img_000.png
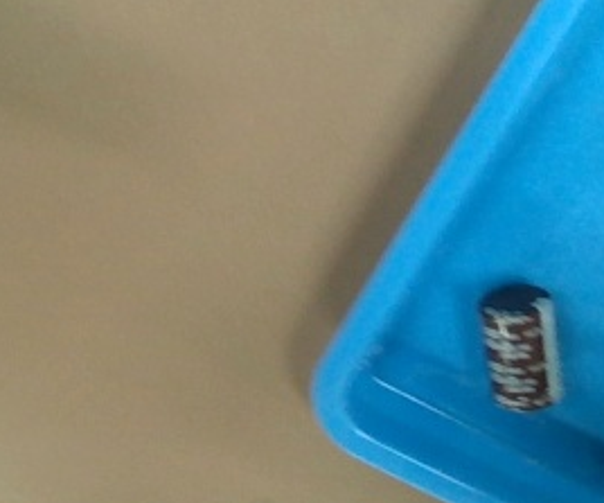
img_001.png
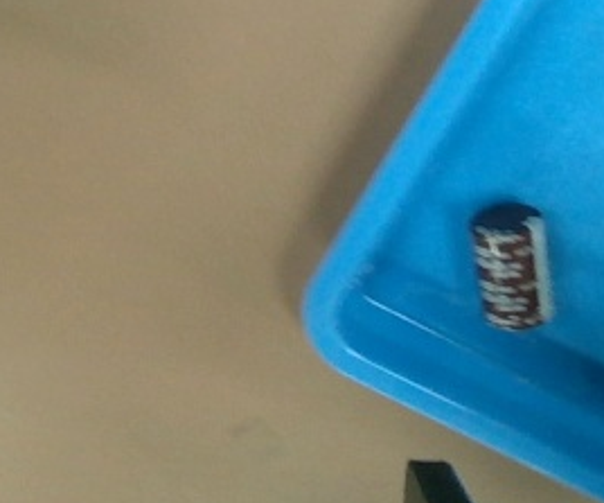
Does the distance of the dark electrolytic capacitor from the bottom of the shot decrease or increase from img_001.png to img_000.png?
decrease
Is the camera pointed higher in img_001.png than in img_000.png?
no
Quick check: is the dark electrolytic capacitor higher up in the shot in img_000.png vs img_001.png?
no
